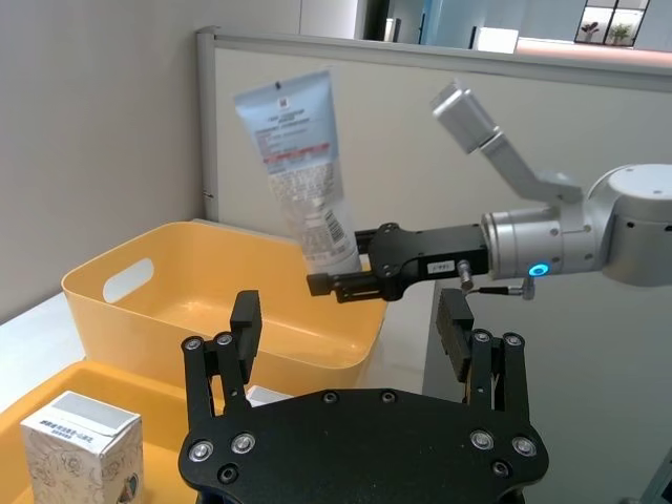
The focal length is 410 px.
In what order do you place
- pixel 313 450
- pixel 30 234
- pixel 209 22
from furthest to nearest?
1. pixel 209 22
2. pixel 30 234
3. pixel 313 450

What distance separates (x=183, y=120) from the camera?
0.69 metres

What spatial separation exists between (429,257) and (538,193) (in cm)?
9.0

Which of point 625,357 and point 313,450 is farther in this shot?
point 625,357

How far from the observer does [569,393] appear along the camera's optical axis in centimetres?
72.9

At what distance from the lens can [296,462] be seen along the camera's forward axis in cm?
10.2

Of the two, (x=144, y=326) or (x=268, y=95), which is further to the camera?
(x=144, y=326)

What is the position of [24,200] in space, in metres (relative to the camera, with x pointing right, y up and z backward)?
(-0.342, 0.058, -0.451)

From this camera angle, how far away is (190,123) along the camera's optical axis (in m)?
0.71

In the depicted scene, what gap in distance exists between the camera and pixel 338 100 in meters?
0.64

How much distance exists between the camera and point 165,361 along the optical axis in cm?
33.8

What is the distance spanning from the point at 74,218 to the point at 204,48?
33.4 centimetres

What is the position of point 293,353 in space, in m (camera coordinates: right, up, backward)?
(-0.049, -0.119, -0.491)

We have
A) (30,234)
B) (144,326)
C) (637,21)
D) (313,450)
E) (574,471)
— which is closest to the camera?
(313,450)

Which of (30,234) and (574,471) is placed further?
(574,471)

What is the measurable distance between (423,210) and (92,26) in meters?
0.51

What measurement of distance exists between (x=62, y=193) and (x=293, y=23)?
2.362 ft

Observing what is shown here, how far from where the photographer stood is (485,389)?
13.4 centimetres

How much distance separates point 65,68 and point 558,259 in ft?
1.77

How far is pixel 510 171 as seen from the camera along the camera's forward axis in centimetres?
28.7

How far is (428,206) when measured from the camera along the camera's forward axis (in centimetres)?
66.6

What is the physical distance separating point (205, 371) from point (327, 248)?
19.0 cm

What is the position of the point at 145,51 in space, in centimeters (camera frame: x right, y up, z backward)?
(-26.2, 27.8, -56.7)
